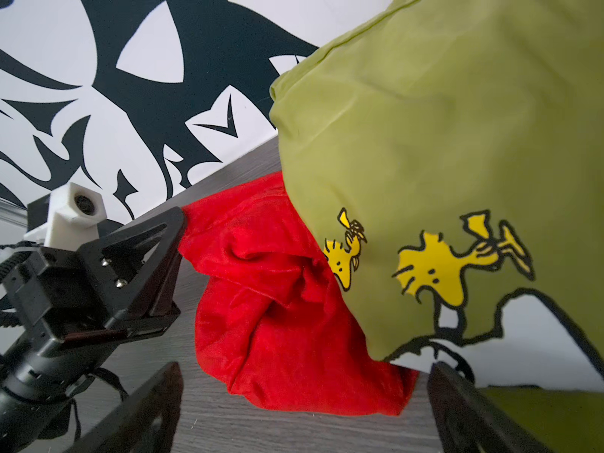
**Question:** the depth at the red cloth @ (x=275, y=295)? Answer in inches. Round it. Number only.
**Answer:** 7

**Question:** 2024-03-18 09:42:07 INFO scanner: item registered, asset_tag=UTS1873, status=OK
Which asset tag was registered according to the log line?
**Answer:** The registered asset tag was UTS1873.

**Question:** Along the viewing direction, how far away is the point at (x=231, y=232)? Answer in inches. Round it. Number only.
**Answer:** 7

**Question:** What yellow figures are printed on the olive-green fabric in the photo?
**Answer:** The yellow figures are cartoon birds.

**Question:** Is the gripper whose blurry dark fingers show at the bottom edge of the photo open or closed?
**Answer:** It is open, with its two fingers spread apart.

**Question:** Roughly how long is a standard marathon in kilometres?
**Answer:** About 42.2 kilometres

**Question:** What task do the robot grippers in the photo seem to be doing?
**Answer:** They seem to be handling or sorting pieces of fabric.

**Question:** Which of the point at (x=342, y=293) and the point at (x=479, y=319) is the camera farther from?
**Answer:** point at (x=342, y=293)

